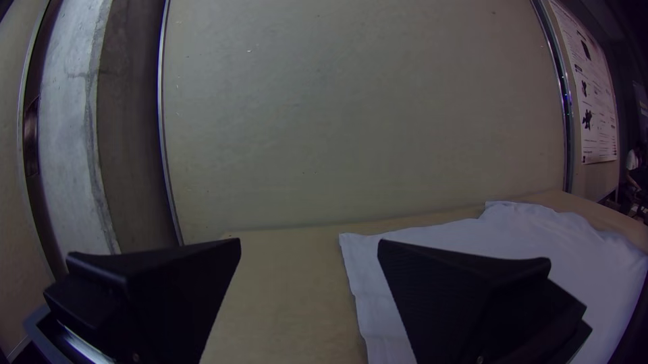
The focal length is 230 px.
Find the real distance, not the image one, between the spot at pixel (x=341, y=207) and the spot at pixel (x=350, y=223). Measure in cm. 4.8cm
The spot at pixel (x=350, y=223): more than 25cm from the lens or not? yes
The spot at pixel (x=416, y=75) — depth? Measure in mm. 519mm
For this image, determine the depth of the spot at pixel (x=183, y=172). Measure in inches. 22.9in
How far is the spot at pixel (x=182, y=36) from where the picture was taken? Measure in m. 0.506m
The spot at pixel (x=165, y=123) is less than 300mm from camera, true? no
